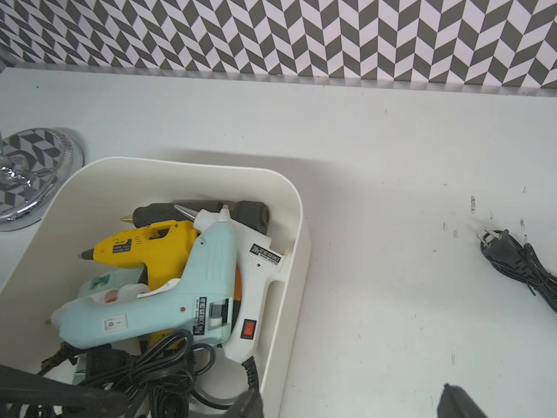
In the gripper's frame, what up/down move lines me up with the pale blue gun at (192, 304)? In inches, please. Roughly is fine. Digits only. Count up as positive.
-3
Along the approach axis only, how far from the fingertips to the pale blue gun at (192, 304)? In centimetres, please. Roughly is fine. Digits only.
13
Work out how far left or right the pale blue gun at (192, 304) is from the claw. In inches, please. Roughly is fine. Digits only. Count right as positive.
-4
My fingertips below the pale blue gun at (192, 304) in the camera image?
yes
